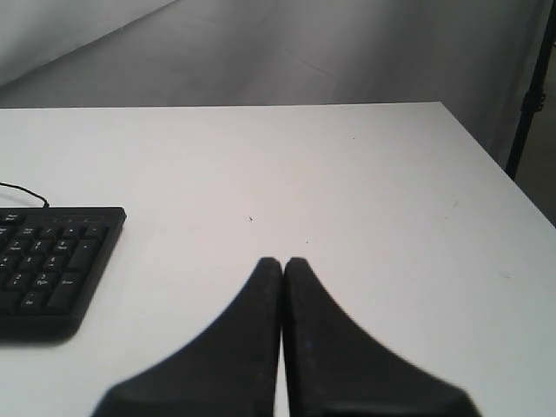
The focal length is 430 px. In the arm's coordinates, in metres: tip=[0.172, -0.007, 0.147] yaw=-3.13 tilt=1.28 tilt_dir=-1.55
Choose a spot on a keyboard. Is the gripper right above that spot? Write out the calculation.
Keyboard: pixel (55, 249)
Spot straight below the gripper: below the image
Offset right in the image ~ -0.185 m
Offset up in the image ~ 0.182 m
Image right, in the arm's axes = (cos(yaw), sin(yaw)) = (cos(-3.13), sin(-3.13)) = (-1.000, -0.012)
Image up, in the arm's axes = (-sin(yaw), cos(yaw)) = (0.012, -1.000)
Move = offset right * image right + offset up * image up = -0.185 * (-1.000, -0.012) + 0.182 * (0.012, -1.000) = (0.187, -0.180) m
Goal = tip + move = (0.172, -0.007) + (0.187, -0.180) = (0.359, -0.187) m
Length of the move = sqrt(0.187**2 + (-0.180)**2) = 0.260 m
Lined up (within 0.02 m)? 0.260 >= 0.02, so no
